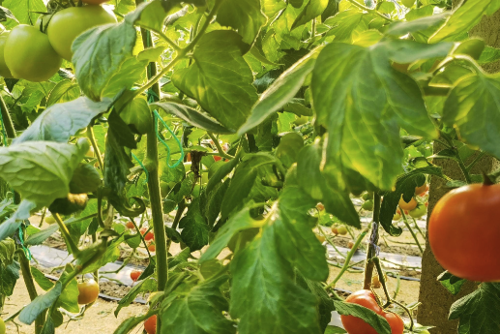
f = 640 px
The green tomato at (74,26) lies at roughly 551 mm from the camera.
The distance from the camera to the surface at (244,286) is 413 mm.
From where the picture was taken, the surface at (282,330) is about 400 mm away.
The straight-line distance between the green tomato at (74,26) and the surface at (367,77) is 291 mm.
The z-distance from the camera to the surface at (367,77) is 367 mm.
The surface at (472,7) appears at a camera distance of 423 mm.
